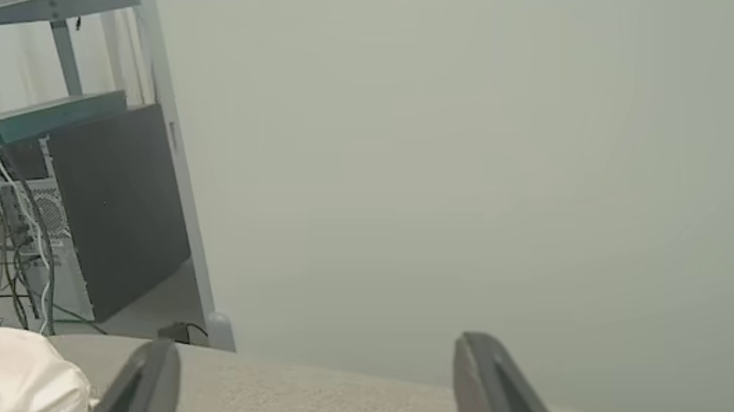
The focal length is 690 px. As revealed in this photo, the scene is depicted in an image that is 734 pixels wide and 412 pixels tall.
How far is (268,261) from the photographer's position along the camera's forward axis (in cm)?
85.7

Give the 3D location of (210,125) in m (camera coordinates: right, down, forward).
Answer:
(-0.193, -0.097, 0.845)

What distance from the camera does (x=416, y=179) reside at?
2.378 feet

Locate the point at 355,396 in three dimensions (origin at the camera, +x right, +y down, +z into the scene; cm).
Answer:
(-0.8, 12.6, 44.3)

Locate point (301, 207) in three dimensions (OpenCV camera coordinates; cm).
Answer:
(-7.8, 0.3, 80.9)

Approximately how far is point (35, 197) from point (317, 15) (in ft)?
3.59

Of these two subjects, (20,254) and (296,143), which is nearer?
(296,143)

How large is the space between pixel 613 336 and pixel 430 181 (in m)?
0.23

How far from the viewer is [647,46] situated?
593 mm

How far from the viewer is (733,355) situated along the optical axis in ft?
2.02

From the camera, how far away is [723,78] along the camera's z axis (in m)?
0.57

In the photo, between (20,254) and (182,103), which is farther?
(20,254)

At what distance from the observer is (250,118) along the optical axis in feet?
2.66

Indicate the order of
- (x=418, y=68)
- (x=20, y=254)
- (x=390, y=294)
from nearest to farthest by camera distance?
(x=418, y=68), (x=390, y=294), (x=20, y=254)

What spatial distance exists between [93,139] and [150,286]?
0.44m

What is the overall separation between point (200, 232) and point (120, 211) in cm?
93.4

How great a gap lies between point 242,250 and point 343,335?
0.567ft

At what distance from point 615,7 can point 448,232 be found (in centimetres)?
25.2

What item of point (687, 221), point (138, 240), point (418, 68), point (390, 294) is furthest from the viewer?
point (138, 240)

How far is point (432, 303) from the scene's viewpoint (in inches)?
29.68

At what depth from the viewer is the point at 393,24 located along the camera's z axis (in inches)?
27.37

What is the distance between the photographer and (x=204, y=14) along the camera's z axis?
804mm

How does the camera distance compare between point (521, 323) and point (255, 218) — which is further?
point (255, 218)
